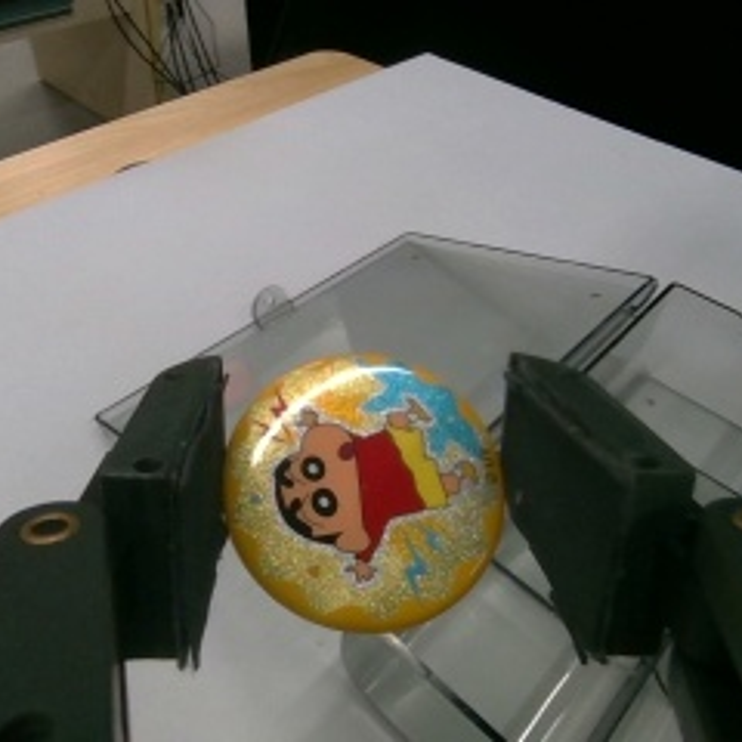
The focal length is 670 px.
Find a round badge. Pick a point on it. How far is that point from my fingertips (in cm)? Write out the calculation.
Where the fingertips would meet: pixel (354, 415), depth ≈ 11.4 cm
Round badge: pixel (363, 480), depth ≈ 8.8 cm
Forward = object depth - fingertip depth = 8.8 - 11.4 = -2.6 cm
Right of the fingertips ≈ -0.1 cm
Down from the fingertips ≈ 0.7 cm
Straight-line distance = √(forward² + right² + down²) = √((-2.6)² + (-0.1)² + 0.7²) = 2.7 cm
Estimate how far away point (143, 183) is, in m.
0.371
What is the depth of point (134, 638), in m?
0.070
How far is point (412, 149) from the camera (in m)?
0.409
